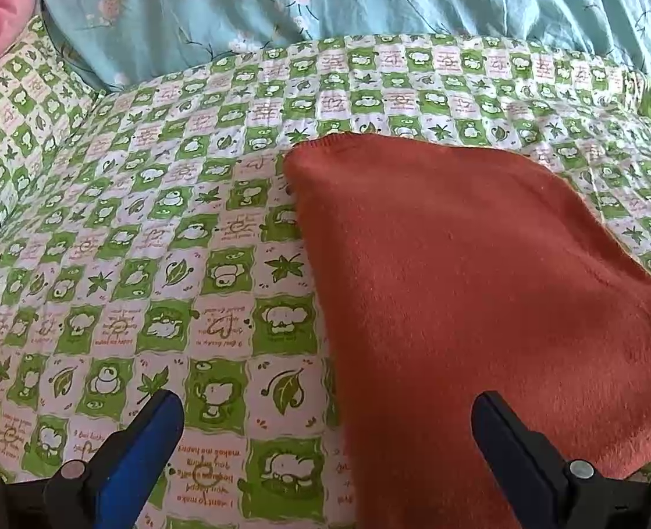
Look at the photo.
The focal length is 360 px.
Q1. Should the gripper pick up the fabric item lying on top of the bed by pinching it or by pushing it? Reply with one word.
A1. Pinching

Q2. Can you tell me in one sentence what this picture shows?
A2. A rust-orange piece of fabric lies on a bed covered with a green-and-white checked, cartoon-patterned sheet, with two dark gripper fingers at the bottom edge.

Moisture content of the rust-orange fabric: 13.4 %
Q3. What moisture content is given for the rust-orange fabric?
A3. 13.4 %

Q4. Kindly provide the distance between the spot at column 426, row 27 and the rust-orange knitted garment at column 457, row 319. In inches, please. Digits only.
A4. 19.1

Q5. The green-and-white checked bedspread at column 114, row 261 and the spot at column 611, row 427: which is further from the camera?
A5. green-and-white checked bedspread at column 114, row 261

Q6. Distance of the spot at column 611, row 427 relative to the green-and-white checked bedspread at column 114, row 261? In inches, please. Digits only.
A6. 14.3

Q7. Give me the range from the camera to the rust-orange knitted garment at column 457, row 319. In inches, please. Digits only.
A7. 6.4

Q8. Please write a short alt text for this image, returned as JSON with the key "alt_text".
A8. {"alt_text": "Rust-orange fabric item spread on a green-and-white patterned bed, seen between two gripper fingers"}

